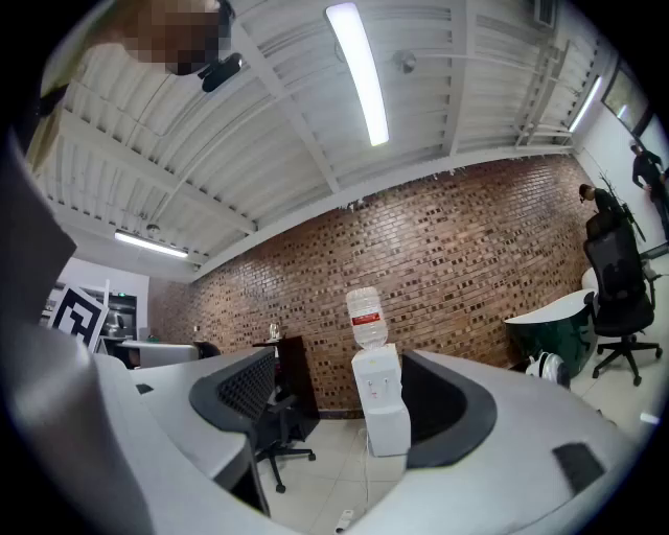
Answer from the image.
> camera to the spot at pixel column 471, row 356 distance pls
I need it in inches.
44.9
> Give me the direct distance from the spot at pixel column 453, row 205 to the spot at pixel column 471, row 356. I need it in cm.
164.5
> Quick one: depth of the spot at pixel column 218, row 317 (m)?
2.083
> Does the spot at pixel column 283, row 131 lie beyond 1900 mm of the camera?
no
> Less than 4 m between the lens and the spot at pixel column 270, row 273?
yes
